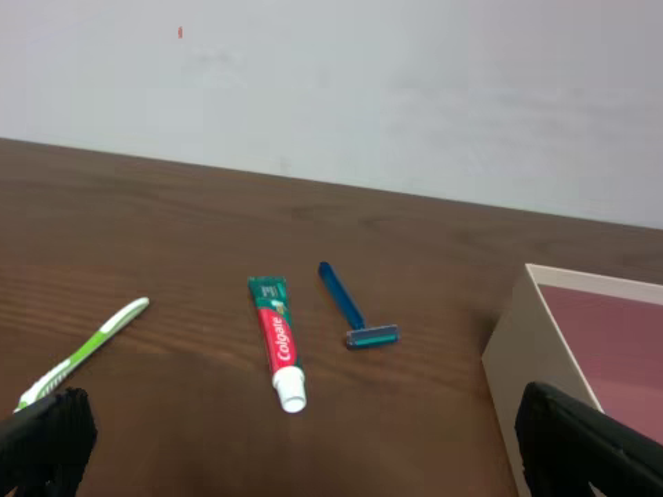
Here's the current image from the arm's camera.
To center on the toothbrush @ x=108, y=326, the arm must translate left.
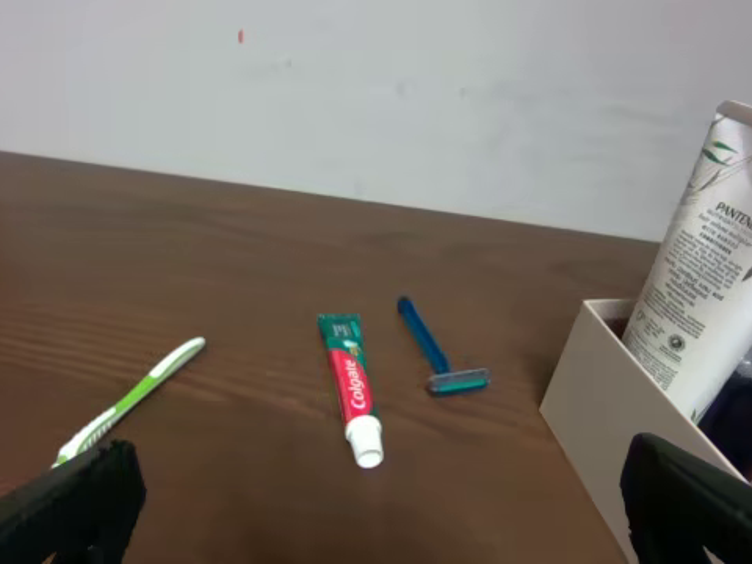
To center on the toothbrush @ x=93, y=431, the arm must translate left.
